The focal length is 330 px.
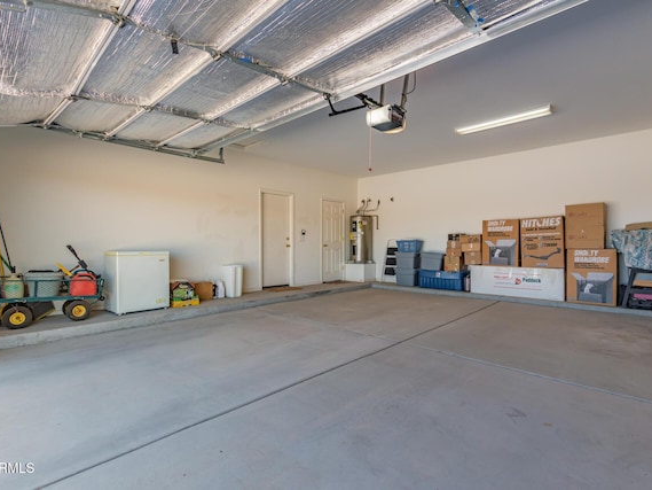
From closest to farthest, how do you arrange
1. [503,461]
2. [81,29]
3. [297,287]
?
[503,461] → [81,29] → [297,287]

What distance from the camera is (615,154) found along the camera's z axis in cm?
572

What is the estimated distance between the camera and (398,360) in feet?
10.4

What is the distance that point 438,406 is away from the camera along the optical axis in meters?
2.30

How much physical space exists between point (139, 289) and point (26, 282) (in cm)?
120

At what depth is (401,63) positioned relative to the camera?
2576 mm

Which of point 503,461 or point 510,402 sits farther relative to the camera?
point 510,402

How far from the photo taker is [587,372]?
2.92 metres

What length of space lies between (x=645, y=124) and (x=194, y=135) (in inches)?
264

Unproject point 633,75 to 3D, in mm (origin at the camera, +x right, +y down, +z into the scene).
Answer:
(3276, -1810, 3609)

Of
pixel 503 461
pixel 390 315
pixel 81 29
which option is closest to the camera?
pixel 503 461

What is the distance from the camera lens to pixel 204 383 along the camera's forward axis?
2644 millimetres

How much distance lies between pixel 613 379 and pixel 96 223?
246 inches

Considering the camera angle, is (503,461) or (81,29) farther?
(81,29)

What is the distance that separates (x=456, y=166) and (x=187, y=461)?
24.6ft

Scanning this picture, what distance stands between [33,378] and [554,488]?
12.1 ft

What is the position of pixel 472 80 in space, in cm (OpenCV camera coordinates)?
(160, -179, 366)

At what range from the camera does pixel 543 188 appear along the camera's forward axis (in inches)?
253

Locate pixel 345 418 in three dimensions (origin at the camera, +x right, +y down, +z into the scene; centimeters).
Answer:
(12, 112, 214)

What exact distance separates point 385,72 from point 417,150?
4.05 metres

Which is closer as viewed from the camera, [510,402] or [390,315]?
[510,402]

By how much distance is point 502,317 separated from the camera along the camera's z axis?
501cm

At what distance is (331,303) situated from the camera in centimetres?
610
